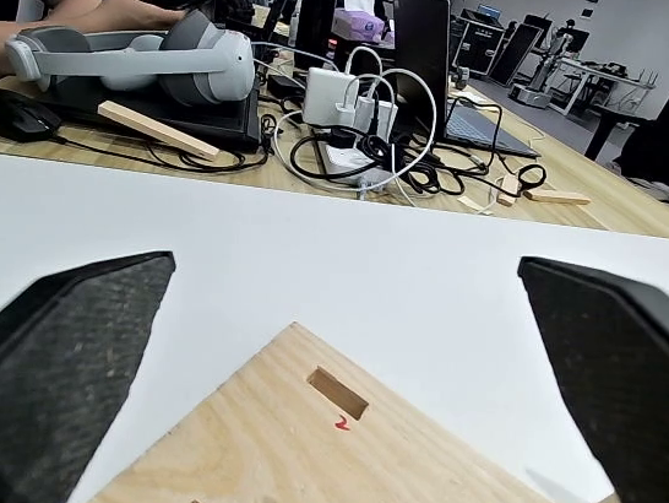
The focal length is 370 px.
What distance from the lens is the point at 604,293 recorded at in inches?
2.43

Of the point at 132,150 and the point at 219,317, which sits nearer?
the point at 219,317

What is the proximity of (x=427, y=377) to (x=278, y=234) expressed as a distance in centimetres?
18.9

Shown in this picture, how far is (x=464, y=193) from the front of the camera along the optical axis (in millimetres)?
574

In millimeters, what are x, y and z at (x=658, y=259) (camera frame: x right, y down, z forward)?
(462, 12, 512)

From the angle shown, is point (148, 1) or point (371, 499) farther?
point (148, 1)

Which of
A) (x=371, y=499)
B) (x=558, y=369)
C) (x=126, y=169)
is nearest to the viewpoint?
(x=558, y=369)

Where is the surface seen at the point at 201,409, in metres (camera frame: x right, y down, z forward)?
(-0.066, 0.079, 0.187)

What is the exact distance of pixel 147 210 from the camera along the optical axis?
1.139ft

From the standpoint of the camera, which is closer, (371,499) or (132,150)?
(371,499)

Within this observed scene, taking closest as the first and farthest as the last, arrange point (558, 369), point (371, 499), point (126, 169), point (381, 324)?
point (558, 369) < point (371, 499) < point (381, 324) < point (126, 169)

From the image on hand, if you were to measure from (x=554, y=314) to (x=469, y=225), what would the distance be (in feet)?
1.36

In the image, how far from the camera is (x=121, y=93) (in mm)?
488

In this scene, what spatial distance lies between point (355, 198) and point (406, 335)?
235mm

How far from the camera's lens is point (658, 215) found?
2.227 feet

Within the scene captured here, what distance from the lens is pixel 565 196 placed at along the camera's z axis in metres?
0.63

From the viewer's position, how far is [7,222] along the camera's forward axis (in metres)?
0.29

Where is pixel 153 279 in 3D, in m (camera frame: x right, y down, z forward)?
(-0.041, 0.006, 0.086)

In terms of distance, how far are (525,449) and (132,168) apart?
0.43m

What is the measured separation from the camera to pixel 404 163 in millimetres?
493

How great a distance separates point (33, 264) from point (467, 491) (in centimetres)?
30.9

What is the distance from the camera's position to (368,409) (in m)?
0.20

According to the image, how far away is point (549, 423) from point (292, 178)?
0.37 meters
